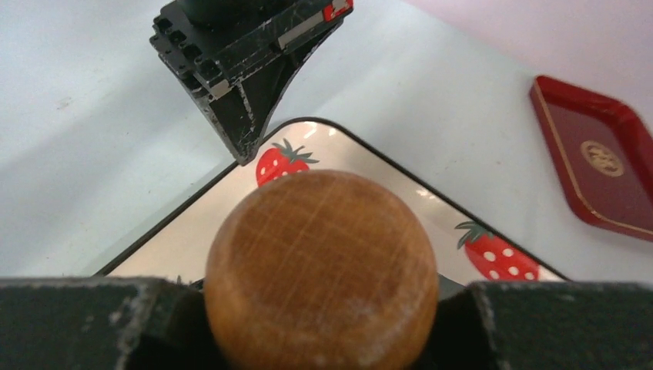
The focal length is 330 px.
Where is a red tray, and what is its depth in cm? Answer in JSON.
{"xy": [599, 142], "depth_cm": 43.2}
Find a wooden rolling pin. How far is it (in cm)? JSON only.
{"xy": [320, 283], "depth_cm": 5.7}
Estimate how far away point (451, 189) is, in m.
0.32
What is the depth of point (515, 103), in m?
0.44
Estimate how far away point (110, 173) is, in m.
0.24
